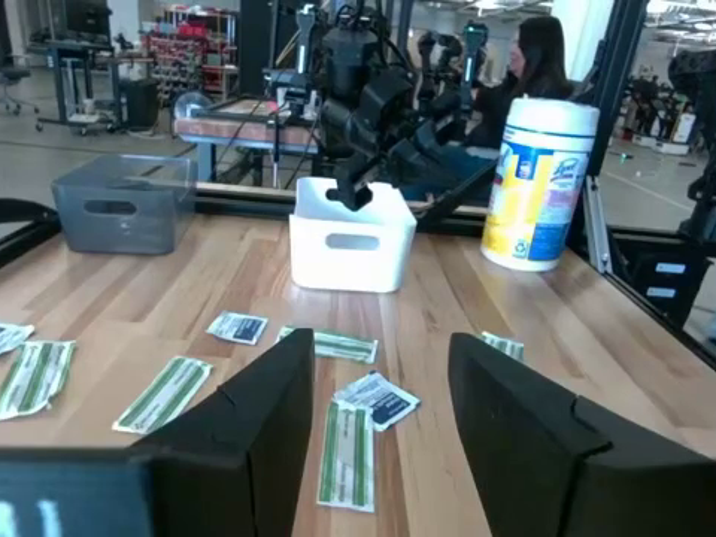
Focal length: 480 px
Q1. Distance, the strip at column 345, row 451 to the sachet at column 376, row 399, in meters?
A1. Approx. 0.062 m.

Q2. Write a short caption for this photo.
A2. Robot gripper over scattered packets

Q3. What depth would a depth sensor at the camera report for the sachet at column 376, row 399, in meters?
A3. Approx. 0.373 m.

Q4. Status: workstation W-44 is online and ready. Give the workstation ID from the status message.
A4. W-44

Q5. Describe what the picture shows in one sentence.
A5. Dark gripper fingers reach over a wooden table scattered with green-and-white strip packets and small sachets, with two plastic bins and a canister of wipes behind them and a workshop in the background.

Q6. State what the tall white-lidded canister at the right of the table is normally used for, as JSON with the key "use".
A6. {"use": "dispensing disinfecting wipes for cleaning surfaces"}

